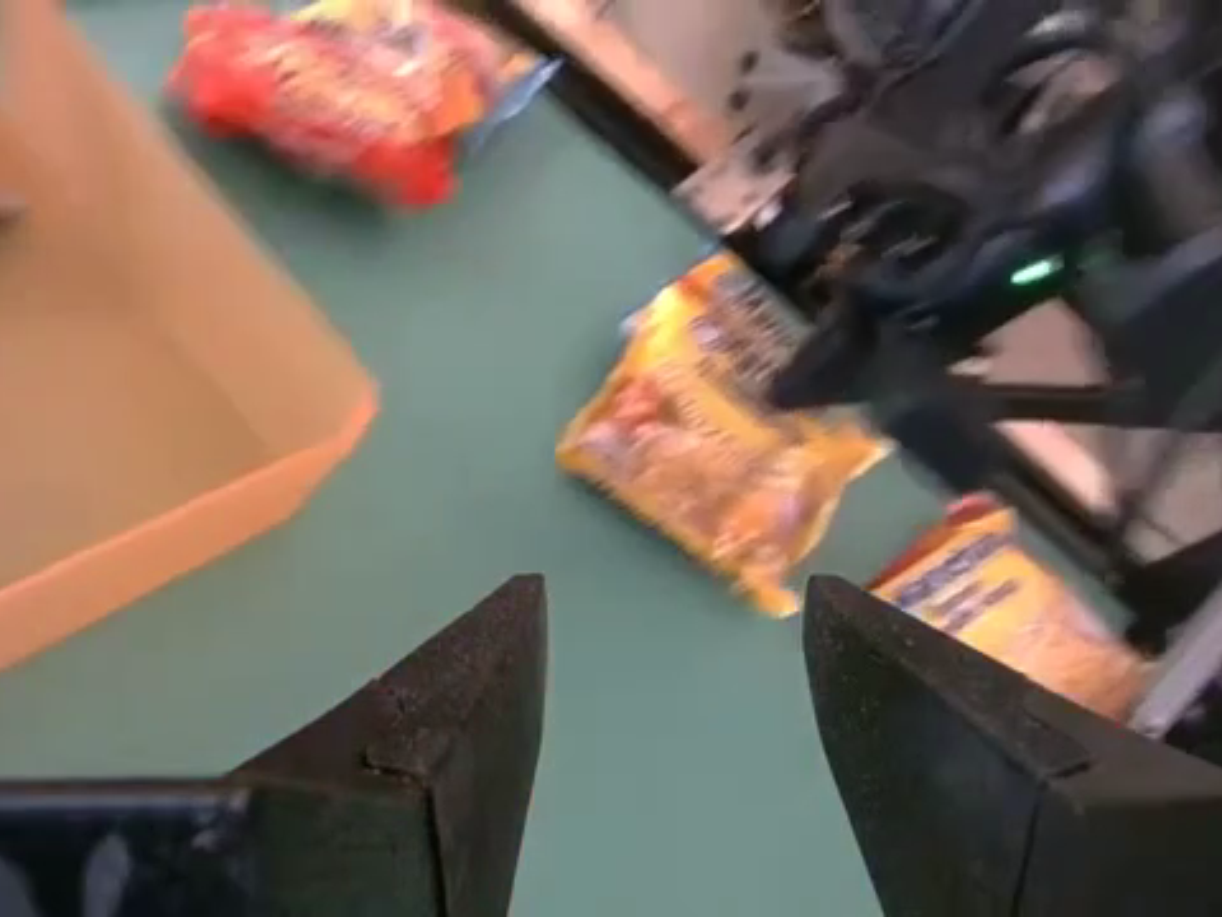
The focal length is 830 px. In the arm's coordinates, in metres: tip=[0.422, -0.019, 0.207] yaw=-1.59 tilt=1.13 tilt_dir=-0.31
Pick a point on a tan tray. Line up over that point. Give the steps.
Tan tray: at (77, 393)
Where the gripper would land: (283, 910)
Gap right in the image: about -0.114 m
Gap up in the image: about 0.155 m
Image right, in the arm's axes = (cos(yaw), sin(yaw)) = (cos(-1.59), sin(-1.59)) = (-0.019, -1.000)
Image up, in the arm's axes = (-sin(yaw), cos(yaw)) = (1.000, -0.019)
Move = gap right * image right + gap up * image up = -0.114 * (-0.019, -1.000) + 0.155 * (1.000, -0.019) = (0.157, 0.111) m
Goal = tip + move = (0.422, -0.019) + (0.157, 0.111) = (0.579, 0.092) m
Distance to move = sqrt(0.157^2 + 0.111^2) = 0.192 m
Lined up to begin with (within 0.02 m)? 0.192 >= 0.02, so no
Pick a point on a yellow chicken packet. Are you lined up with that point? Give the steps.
Yellow chicken packet: at (729, 469)
Where the gripper would land: (283, 910)
Gap right in the image: about 0.145 m
Gap up in the image: about 0.194 m
Image right, in the arm's axes = (cos(yaw), sin(yaw)) = (cos(-1.59), sin(-1.59)) = (-0.019, -1.000)
Image up, in the arm's axes = (-sin(yaw), cos(yaw)) = (1.000, -0.019)
Move = gap right * image right + gap up * image up = 0.145 * (-0.019, -1.000) + 0.194 * (1.000, -0.019) = (0.191, -0.149) m
Goal = tip + move = (0.422, -0.019) + (0.191, -0.149) = (0.613, -0.168) m
Distance to move = sqrt(0.191^2 + (-0.149)^2) = 0.242 m
Lined up (within 0.02 m)? 0.242 >= 0.02, so no
